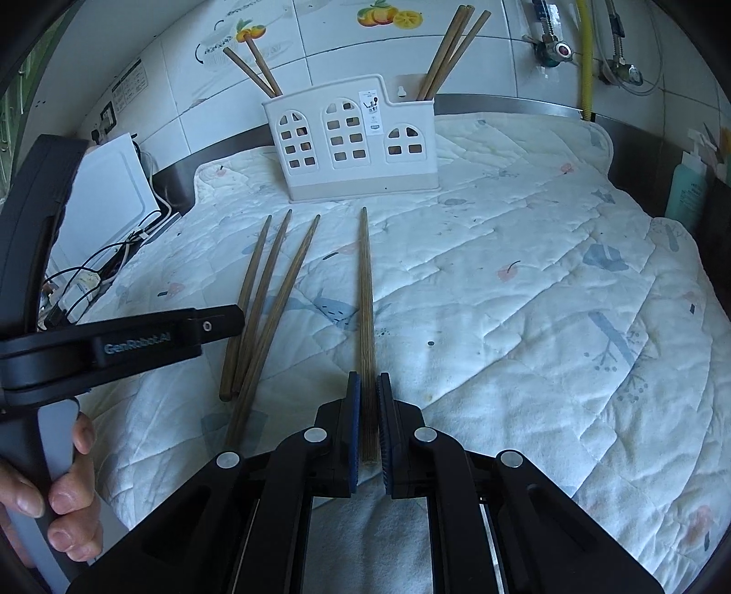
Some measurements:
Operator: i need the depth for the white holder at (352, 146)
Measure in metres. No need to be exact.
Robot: Around 0.27 metres.
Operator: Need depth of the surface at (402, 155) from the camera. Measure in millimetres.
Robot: Around 271 millimetres.
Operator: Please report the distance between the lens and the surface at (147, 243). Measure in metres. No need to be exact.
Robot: Around 0.38 metres.
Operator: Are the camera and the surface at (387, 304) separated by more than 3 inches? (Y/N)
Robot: Y.
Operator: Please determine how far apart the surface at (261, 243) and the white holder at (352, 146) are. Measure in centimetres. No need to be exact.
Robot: Around 14 centimetres.
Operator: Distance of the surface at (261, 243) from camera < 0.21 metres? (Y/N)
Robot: N.
